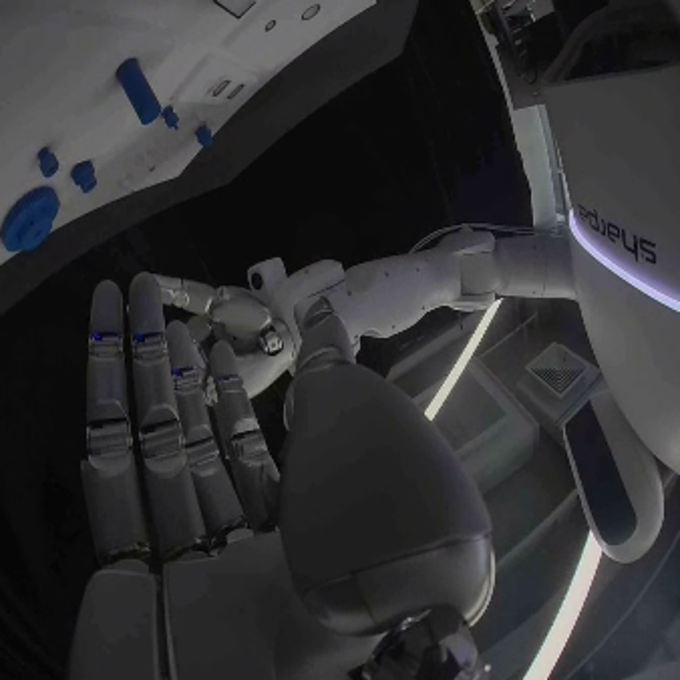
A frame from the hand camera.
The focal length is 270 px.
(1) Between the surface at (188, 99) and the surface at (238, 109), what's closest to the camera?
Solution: surface at (188, 99)
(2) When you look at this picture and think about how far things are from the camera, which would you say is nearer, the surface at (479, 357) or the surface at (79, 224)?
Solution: surface at (79, 224)
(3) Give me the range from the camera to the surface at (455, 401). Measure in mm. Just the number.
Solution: 2602
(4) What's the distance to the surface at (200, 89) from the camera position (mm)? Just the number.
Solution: 211
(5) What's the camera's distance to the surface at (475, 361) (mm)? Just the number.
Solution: 2889
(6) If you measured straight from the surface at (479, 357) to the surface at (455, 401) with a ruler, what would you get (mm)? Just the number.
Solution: 640
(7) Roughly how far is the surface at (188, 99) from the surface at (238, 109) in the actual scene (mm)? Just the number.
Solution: 164
